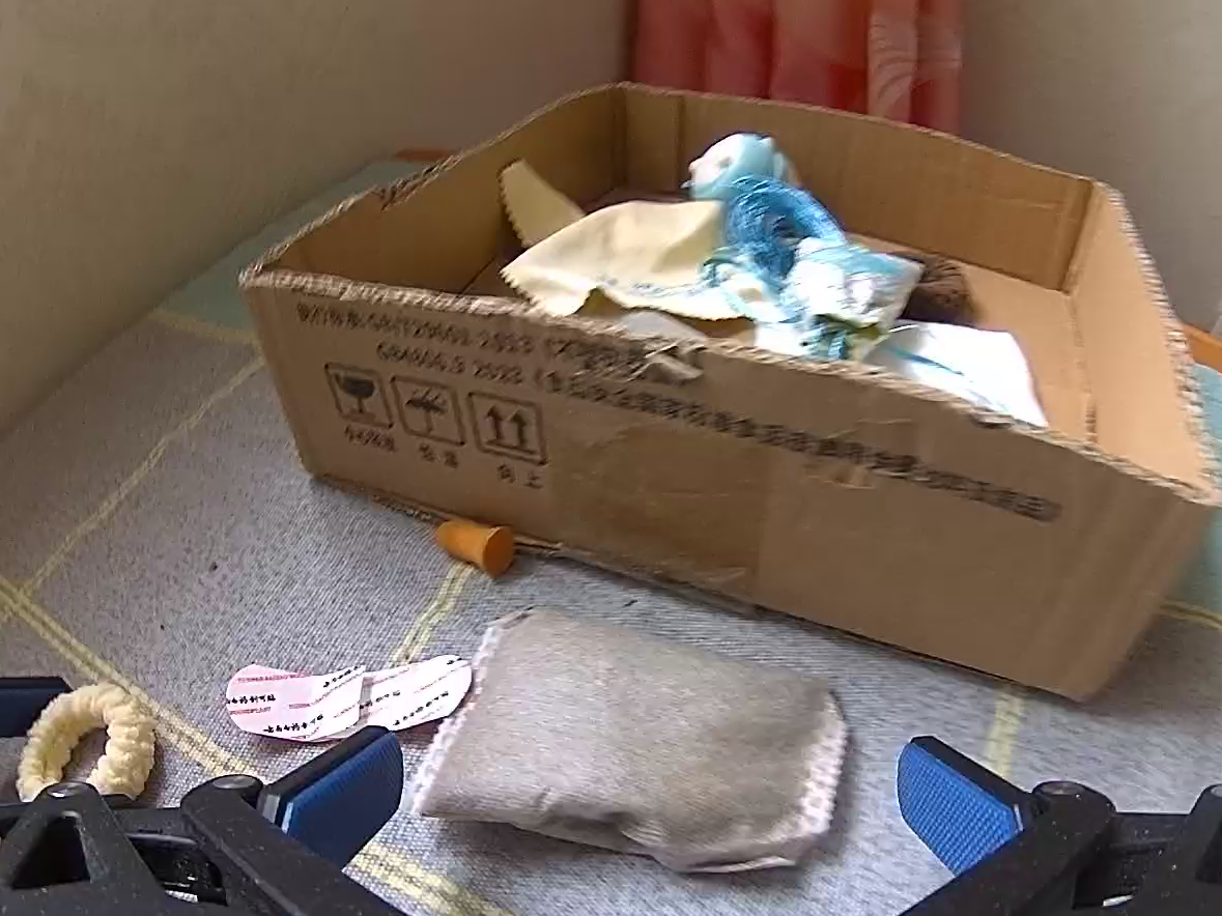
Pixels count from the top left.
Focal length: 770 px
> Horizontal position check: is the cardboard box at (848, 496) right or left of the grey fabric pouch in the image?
right
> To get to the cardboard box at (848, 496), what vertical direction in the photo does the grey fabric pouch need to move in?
up
